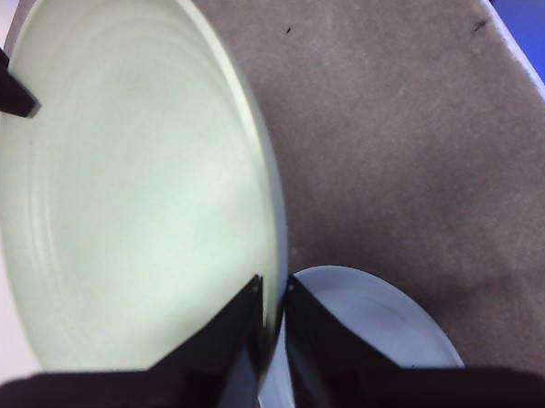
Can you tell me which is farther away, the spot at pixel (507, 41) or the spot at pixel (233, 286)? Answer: the spot at pixel (507, 41)
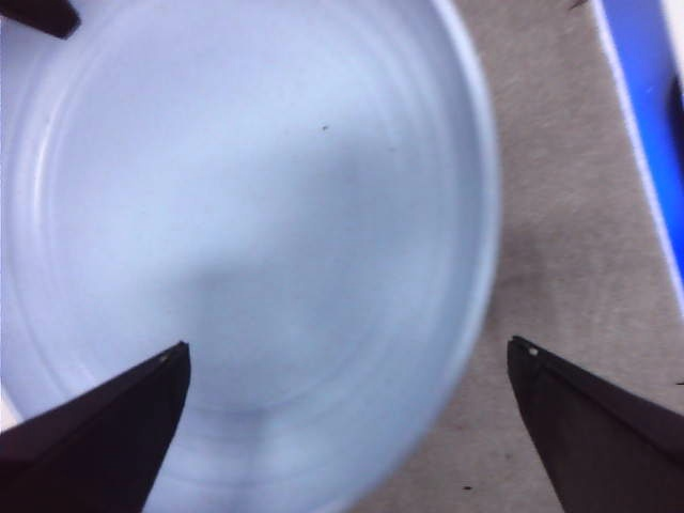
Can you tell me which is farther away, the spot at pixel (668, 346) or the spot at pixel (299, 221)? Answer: the spot at pixel (668, 346)
